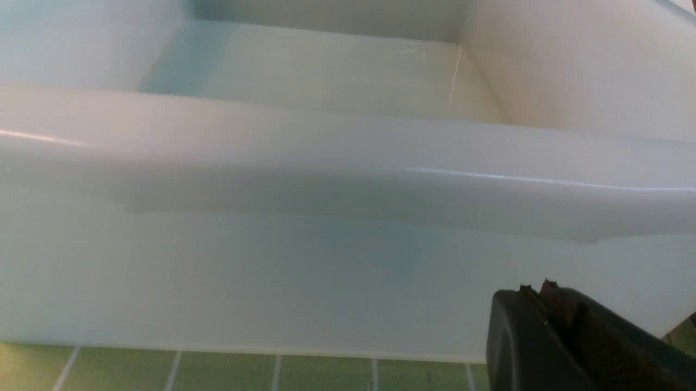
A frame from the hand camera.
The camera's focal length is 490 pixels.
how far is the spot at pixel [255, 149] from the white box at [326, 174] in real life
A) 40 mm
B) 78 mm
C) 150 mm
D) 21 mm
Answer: D
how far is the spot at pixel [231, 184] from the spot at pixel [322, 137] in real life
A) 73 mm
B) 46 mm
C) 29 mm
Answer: C
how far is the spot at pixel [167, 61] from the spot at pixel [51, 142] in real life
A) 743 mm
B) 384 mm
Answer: B
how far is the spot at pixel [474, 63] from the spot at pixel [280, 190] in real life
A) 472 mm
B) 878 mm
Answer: A
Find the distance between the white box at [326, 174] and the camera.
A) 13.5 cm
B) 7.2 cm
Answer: A
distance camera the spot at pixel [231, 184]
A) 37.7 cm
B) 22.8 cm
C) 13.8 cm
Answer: C
